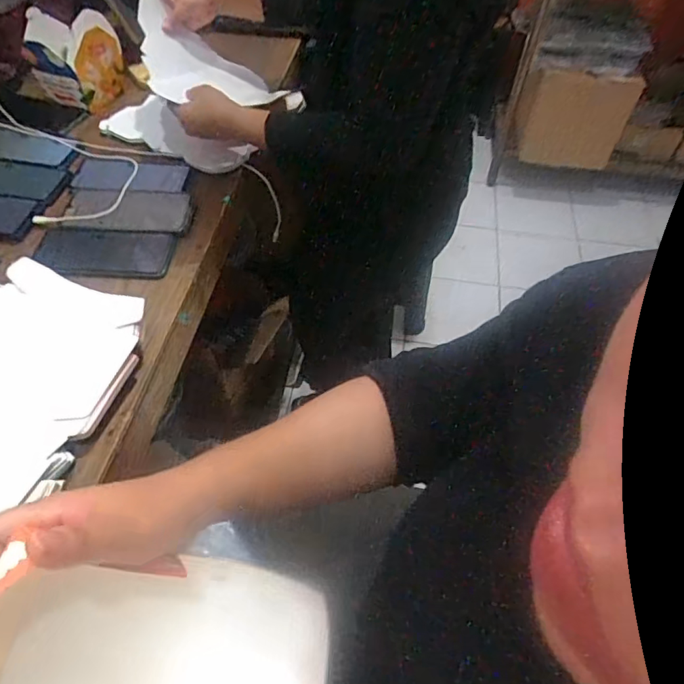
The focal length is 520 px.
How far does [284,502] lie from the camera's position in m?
0.36

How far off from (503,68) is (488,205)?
39.8 centimetres

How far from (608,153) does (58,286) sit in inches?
60.52

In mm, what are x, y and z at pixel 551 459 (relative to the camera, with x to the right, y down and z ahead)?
(140, 78, 343)

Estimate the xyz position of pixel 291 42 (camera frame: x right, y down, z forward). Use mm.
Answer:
(-94, -561, 967)

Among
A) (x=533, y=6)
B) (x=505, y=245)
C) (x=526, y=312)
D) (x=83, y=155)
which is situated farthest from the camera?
(x=505, y=245)

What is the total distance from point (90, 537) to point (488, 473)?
0.812ft

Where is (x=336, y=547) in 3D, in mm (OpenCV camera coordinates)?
(-4, 142, 355)

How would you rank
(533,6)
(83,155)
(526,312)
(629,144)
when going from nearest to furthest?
1. (526,312)
2. (83,155)
3. (533,6)
4. (629,144)

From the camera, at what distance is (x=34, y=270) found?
53.7cm

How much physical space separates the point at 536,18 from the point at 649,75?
32.9cm

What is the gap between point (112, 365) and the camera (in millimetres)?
499

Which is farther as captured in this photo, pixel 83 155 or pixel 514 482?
pixel 83 155

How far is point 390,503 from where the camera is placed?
1.200 feet

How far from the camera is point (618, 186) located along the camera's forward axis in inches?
60.02

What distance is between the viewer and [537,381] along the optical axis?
0.34 m

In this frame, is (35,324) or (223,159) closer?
(35,324)

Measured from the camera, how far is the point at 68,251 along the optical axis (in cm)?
61.9

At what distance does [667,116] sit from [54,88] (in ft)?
4.82

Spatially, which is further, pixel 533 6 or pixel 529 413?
pixel 533 6

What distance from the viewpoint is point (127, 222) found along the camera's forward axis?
2.121 feet

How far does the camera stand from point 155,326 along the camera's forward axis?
0.58 meters

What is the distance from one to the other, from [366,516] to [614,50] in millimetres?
1382
